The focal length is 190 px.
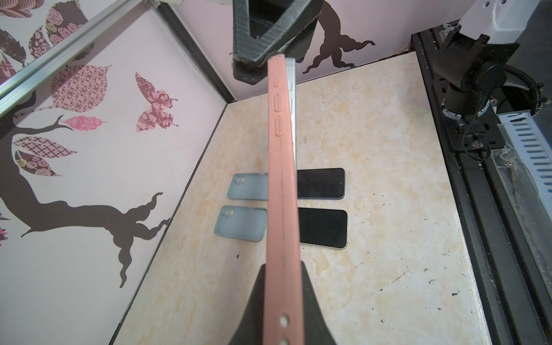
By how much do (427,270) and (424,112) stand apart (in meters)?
0.309

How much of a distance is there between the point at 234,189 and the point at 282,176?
506 millimetres

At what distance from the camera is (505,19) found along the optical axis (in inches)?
9.78

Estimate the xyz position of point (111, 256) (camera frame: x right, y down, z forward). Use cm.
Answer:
(-44.6, 23.0, 51.3)

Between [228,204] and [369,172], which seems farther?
[228,204]

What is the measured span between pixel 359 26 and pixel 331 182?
0.479m

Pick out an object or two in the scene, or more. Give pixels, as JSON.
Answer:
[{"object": "phone", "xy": [292, 104]}]

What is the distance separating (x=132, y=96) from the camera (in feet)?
1.931

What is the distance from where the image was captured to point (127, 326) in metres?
0.472

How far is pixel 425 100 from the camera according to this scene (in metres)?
0.443

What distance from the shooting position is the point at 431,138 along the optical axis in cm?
39.2

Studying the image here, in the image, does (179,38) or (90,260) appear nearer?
(90,260)

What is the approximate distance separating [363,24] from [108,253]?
0.942m

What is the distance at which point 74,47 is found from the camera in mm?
447

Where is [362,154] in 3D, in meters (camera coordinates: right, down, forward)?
(0.191, -0.020, 0.440)

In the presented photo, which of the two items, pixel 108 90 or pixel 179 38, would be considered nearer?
pixel 108 90

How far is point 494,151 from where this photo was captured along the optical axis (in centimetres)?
32.8

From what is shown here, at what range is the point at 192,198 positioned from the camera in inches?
24.60
